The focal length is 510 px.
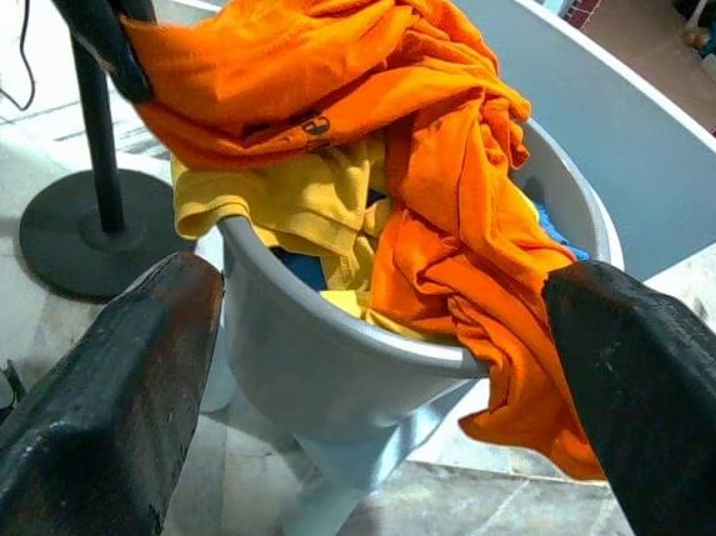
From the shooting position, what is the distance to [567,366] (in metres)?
0.096

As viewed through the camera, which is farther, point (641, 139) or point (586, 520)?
point (586, 520)

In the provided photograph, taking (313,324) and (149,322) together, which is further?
(313,324)

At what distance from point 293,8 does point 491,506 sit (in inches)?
34.07

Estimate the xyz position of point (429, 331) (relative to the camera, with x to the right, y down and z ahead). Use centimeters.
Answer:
(4.5, 4.1, 32.5)

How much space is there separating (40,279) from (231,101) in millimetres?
769

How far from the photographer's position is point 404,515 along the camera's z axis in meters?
0.842

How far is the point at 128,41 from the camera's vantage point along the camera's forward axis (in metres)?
0.266

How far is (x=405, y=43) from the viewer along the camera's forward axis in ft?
1.175

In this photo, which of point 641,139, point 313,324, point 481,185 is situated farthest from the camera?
point 641,139

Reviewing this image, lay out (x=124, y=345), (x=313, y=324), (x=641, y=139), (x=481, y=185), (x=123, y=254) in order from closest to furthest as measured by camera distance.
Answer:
(x=124, y=345), (x=313, y=324), (x=481, y=185), (x=641, y=139), (x=123, y=254)

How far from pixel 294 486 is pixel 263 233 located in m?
0.609

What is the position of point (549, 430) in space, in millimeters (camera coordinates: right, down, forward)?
(115, 98, 308)

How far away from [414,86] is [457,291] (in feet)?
0.477

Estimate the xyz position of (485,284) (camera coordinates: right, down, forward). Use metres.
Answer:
(0.077, 0.010, 0.308)

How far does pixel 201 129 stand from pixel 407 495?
29.60 inches

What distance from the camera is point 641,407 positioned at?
2.90 inches

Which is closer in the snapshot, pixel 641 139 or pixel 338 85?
pixel 338 85

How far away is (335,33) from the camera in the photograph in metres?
0.314

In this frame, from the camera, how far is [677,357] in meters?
0.067

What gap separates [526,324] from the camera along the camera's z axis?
0.951 ft

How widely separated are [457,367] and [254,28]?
235 millimetres

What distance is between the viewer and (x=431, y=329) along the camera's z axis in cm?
32.4
